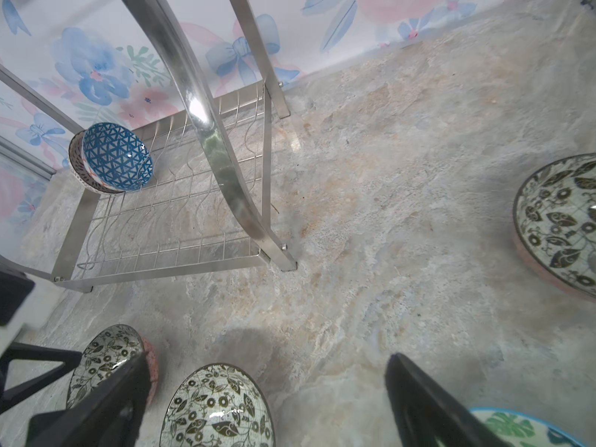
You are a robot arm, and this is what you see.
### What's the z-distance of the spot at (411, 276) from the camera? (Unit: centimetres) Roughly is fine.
28

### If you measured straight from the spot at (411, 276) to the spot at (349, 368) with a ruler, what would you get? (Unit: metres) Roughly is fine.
0.11

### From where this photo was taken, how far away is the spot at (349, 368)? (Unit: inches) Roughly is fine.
10

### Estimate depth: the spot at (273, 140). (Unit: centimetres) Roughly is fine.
43

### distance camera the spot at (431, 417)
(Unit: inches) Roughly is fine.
3

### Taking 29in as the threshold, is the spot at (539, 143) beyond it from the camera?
no

